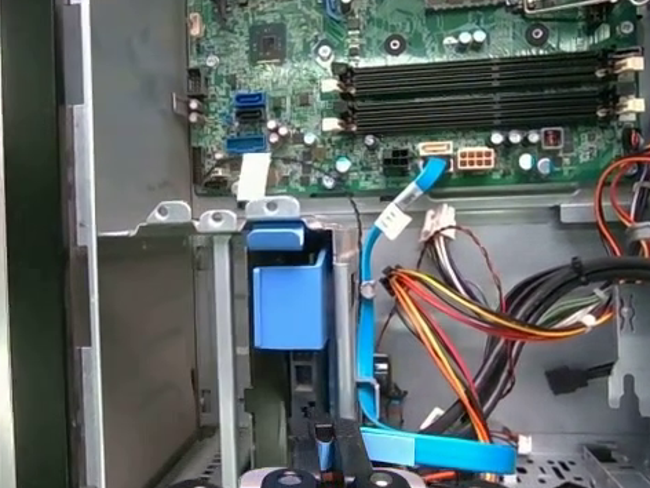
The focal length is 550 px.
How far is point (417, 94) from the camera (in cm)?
29.9
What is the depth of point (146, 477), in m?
0.243
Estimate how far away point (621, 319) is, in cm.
24.7
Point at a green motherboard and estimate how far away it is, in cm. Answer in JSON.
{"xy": [365, 42], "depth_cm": 30.7}
